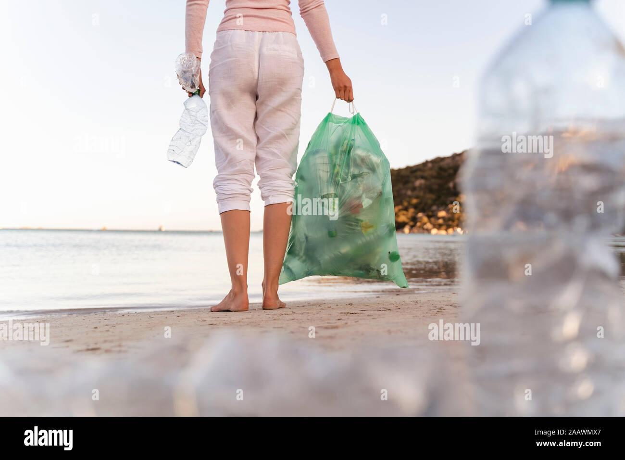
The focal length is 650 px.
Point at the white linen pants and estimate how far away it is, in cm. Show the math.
Pixel: (256, 115)
Opposite edges: (248, 210), (256, 32)
Apparent span = sqrt((256 - 248)^2 + (210 - 32)^2) = 178 px
Real span: about 61.9 cm
Depth = focal length * real span / apparent span = 650 * 61.9 / 178 = 226.0 cm
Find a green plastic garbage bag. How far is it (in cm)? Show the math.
Pixel: (343, 207)
Opposite edges: (344, 276), (350, 106)
Apparent span = sqrt((350 - 344)^2 + (276 - 106)^2) = 170 px
Real span: about 67.3 cm
Depth = focal length * real span / apparent span = 650 * 67.3 / 170 = 257.3 cm
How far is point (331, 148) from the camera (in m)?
2.60
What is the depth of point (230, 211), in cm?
226.6
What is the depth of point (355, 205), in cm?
256.5
